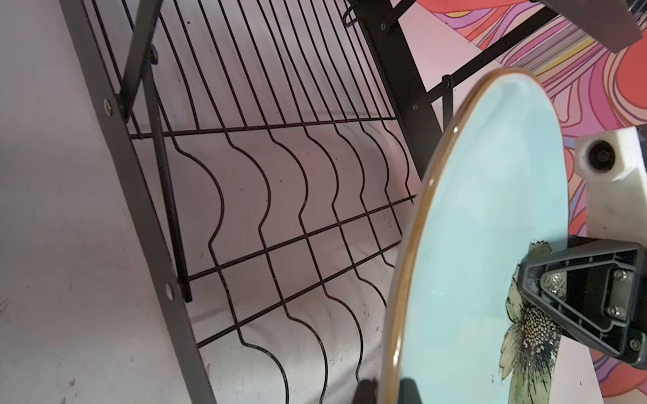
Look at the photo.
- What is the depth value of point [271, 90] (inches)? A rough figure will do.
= 12
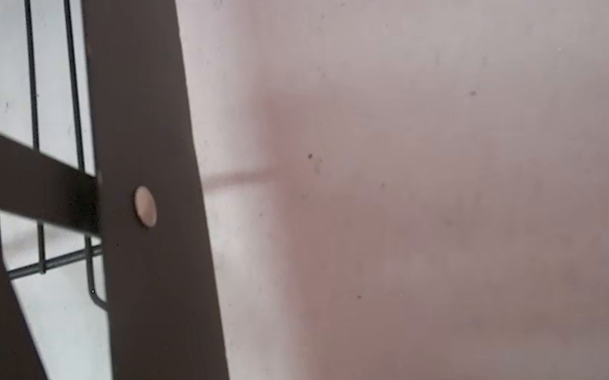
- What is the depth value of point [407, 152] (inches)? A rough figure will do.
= 6
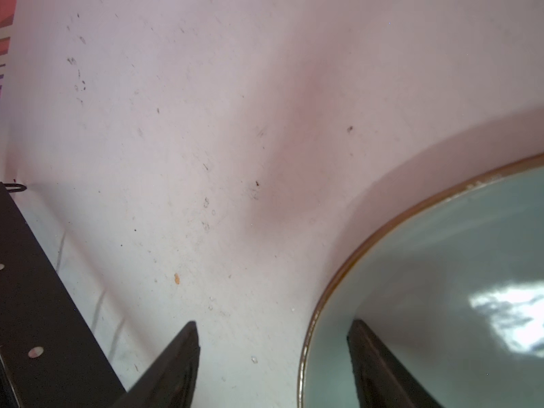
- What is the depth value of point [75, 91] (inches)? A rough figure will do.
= 9
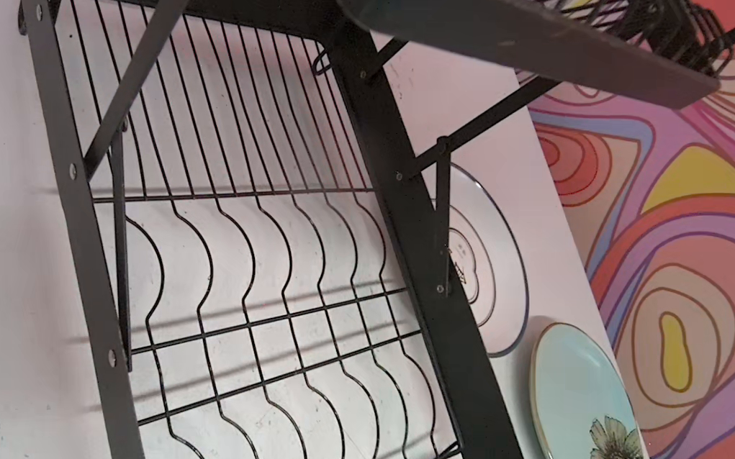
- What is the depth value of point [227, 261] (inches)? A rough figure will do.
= 13
